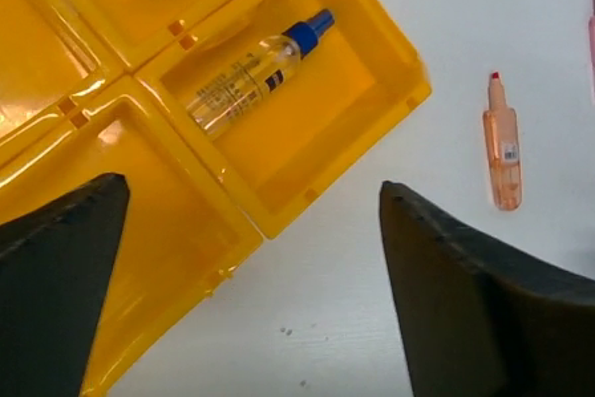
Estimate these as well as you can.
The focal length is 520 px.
**Is the blue cap located at (307, 32) located on the left relative to the gripper in this image? Yes or no?**
No.

**How far must you still advance to be level with the blue cap located at (307, 32)?**
Along the gripper's pointing direction, the blue cap located at (307, 32) lies ahead of the fingertips by 20.0 centimetres.

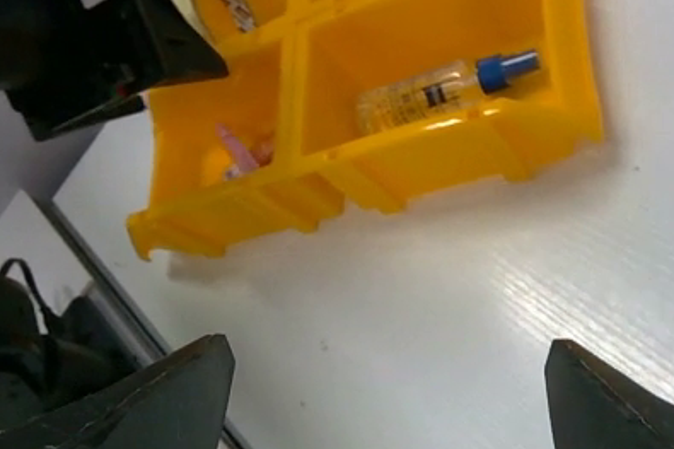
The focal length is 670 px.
**Is the blue cap located on the left relative to the gripper in this image? Yes or no?**
No.

**How far must you still advance to be level with the blue cap?**
Along the gripper's pointing direction, the blue cap lies ahead of the fingertips by 28.4 centimetres.

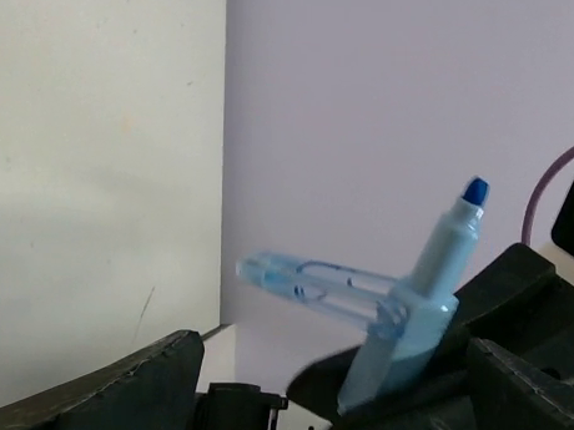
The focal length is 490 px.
**Is the blue pen located at (388, 363) located on the left relative to the gripper in this image? Yes or no?**
No.

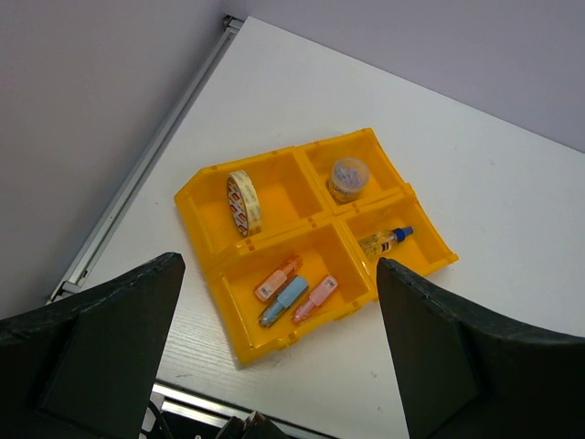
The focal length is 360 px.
**Is the pink pen located on the left relative to the gripper in this image? Yes or no?**
No.

